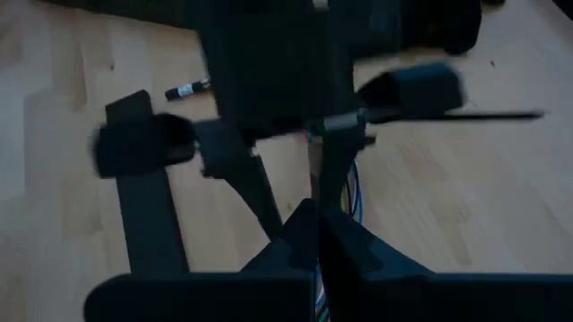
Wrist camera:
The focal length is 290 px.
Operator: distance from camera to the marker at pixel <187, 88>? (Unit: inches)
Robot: 13.2 inches.
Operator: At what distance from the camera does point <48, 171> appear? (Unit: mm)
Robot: 332 millimeters.
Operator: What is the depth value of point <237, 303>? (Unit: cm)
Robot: 3.5 centimeters.
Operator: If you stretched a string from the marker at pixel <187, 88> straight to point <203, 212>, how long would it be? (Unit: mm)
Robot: 148 millimeters.
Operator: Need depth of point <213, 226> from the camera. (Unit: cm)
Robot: 28.3 centimeters.
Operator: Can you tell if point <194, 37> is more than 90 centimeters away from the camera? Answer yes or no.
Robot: No.
